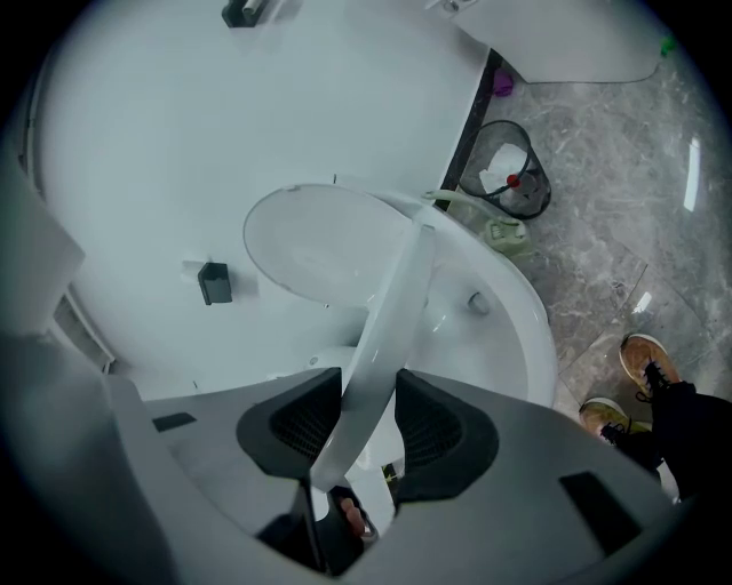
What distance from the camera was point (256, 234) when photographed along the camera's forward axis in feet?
1.329

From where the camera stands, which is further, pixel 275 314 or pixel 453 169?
pixel 275 314

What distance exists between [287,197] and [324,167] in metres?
0.303

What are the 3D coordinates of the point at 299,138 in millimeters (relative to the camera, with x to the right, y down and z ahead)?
(-238, -505, 471)

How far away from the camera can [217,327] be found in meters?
0.822

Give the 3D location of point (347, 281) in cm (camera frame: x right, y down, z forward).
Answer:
(-6.0, -0.7, 50.3)

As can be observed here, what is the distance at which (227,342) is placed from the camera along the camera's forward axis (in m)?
0.905

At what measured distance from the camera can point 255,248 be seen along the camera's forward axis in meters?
0.428

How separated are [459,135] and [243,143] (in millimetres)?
869

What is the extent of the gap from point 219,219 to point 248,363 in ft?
3.467

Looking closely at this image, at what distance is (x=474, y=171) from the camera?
2.057 ft

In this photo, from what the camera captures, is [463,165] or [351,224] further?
[463,165]

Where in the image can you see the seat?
[395,310]

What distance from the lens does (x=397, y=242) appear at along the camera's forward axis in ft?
1.420

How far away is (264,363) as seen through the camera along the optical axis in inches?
44.41

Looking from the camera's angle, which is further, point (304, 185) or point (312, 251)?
point (312, 251)

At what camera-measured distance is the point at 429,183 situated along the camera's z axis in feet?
2.270

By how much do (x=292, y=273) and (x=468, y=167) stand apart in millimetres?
882
